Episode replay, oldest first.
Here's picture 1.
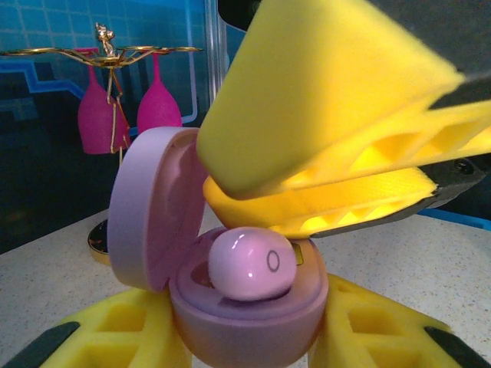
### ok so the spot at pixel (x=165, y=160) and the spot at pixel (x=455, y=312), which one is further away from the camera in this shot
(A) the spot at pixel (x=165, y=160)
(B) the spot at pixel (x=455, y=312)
B

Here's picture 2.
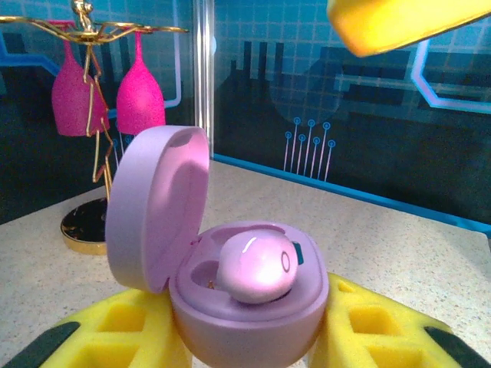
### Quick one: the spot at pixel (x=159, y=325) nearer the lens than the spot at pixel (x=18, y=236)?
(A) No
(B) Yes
B

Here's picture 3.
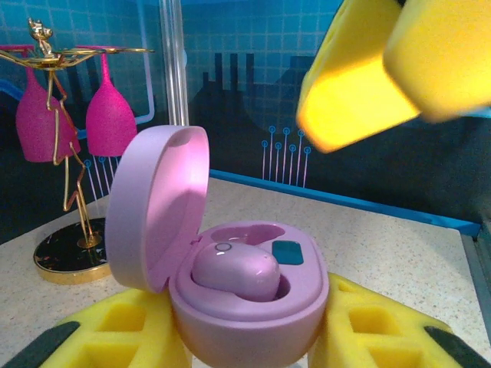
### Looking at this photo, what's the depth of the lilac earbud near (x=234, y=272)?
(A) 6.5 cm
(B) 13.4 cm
A

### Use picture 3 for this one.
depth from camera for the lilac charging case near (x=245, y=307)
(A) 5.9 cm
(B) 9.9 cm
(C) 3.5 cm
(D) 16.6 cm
A

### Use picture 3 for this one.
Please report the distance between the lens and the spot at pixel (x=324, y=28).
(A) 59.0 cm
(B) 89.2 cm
A

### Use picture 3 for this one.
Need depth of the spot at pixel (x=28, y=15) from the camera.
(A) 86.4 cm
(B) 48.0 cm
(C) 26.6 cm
B

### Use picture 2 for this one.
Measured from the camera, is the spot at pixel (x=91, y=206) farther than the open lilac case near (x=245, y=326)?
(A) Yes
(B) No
A

